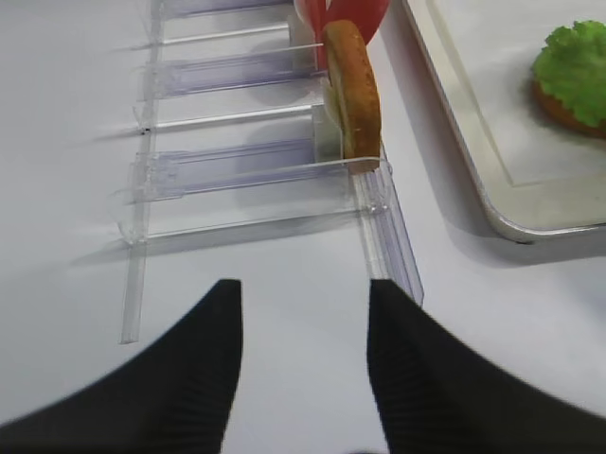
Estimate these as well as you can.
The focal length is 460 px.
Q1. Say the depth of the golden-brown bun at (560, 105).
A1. 31.2cm.

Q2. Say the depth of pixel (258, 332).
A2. 27.7cm.

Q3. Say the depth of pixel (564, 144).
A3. 32.0cm.

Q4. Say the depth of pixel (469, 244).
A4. 29.6cm.

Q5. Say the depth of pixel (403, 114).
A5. 35.1cm.

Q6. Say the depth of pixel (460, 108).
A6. 34.2cm.

